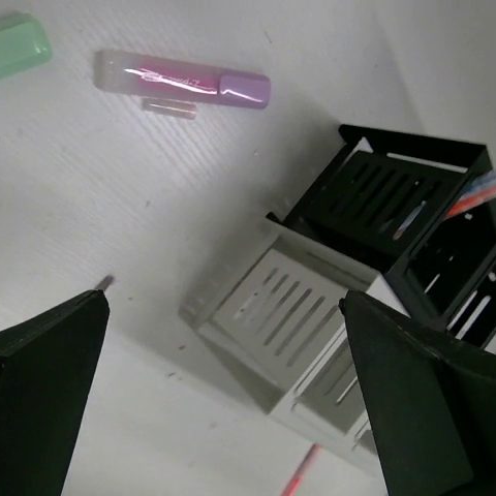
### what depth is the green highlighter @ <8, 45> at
Around 0.202 meters.

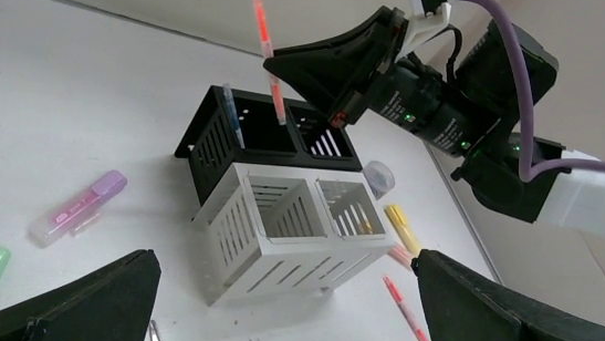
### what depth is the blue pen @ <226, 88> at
Around 0.480 meters.

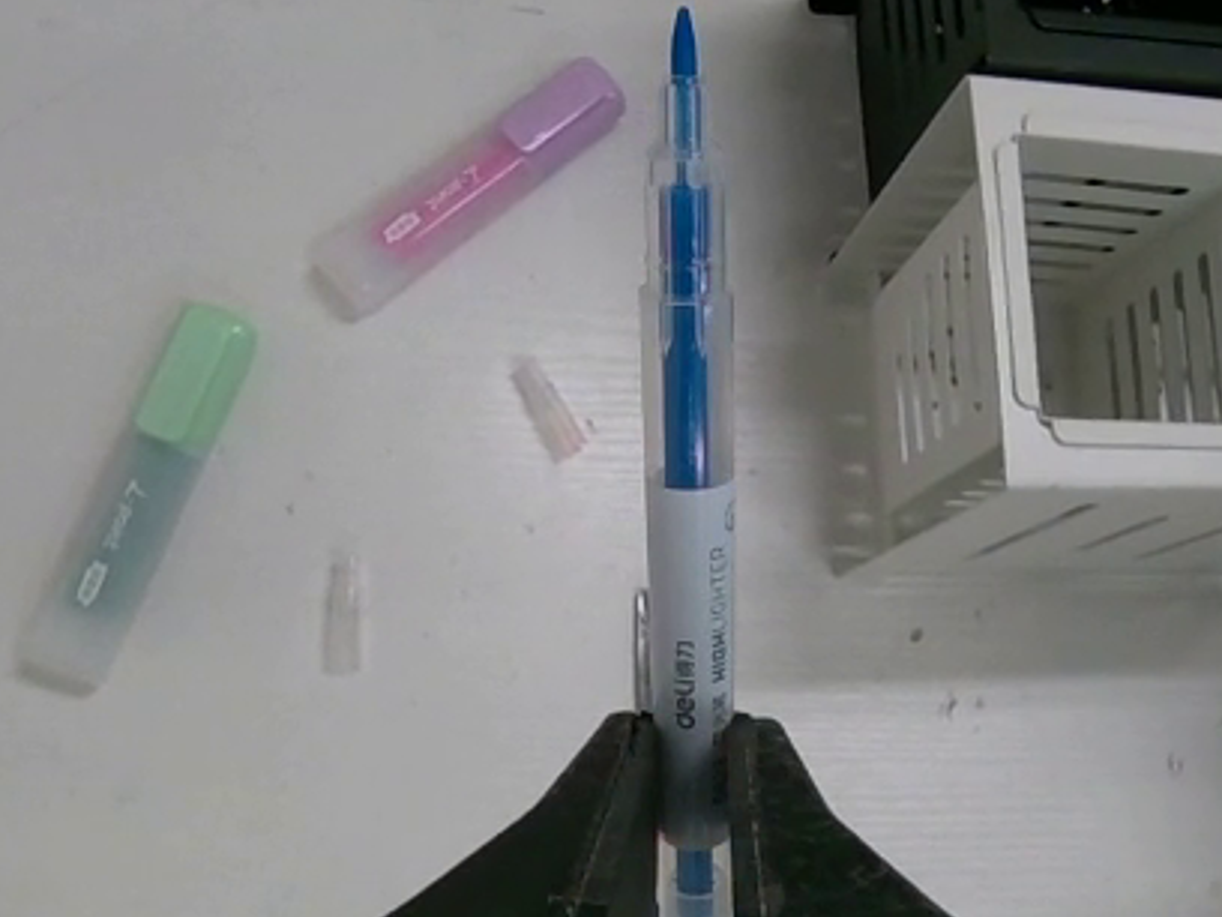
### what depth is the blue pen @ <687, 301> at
Around 0.119 meters.

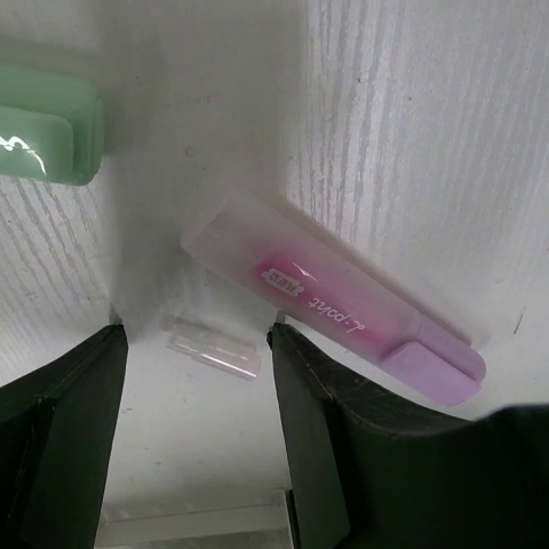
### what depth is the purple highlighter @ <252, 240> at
Around 0.114 meters.

